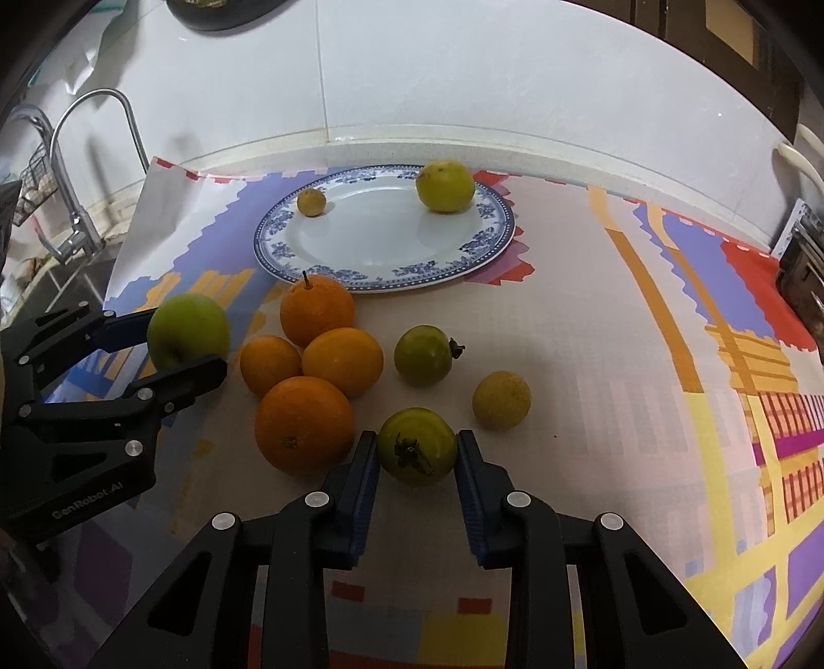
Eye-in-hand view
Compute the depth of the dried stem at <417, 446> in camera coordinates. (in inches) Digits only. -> 4
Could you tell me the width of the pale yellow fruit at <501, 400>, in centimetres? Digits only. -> 3
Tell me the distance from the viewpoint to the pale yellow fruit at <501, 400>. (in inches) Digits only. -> 5
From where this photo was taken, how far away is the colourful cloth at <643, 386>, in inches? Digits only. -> 6
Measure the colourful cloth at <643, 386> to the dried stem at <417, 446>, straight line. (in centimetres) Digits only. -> 15
